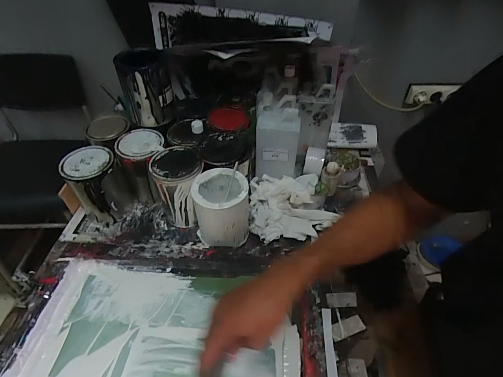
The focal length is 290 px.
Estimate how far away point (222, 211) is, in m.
0.565
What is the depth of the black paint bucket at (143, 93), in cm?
67.7
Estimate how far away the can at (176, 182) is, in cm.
65.5
